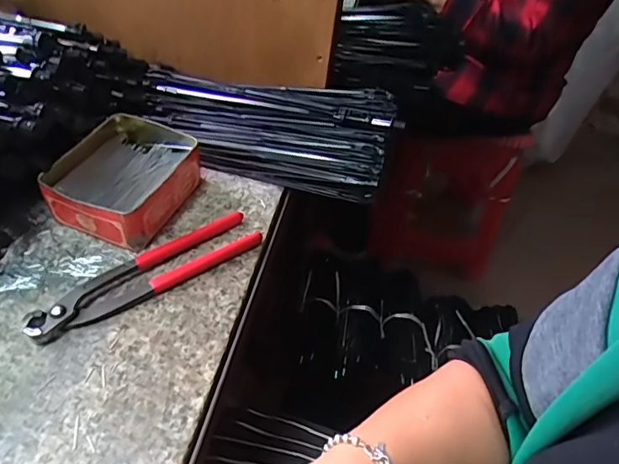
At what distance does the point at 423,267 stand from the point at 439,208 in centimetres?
26.7

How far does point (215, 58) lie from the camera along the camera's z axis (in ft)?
2.061

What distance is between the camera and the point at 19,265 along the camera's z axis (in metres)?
0.407

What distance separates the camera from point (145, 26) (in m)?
0.620

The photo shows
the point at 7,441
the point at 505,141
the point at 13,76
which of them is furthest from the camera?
the point at 505,141

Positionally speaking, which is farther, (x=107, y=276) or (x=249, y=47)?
(x=249, y=47)

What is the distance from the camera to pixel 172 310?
15.44 inches

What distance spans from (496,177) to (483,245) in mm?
314

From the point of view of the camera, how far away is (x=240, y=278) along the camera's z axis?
420mm

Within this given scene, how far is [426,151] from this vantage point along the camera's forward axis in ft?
3.763

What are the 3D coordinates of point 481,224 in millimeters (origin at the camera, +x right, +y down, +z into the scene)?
(511, -24, 1435)

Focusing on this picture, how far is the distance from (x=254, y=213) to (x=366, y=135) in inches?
5.77

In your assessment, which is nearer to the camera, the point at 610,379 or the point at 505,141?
the point at 610,379

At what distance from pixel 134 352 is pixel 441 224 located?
3.933 ft

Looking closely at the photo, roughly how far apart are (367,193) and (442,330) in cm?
75.5

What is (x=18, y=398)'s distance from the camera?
33.4cm

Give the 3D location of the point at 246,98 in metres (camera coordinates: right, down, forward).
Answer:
(-0.072, -0.151, 0.546)

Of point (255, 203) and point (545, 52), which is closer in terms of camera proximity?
point (255, 203)

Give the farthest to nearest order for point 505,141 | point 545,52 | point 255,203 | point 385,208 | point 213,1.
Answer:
point 385,208
point 505,141
point 545,52
point 213,1
point 255,203

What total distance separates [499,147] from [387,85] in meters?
0.609

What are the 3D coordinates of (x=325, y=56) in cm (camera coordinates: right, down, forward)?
(1.8, -20.8, 57.2)

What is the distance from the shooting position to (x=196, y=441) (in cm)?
33.2

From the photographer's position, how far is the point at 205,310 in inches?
15.56
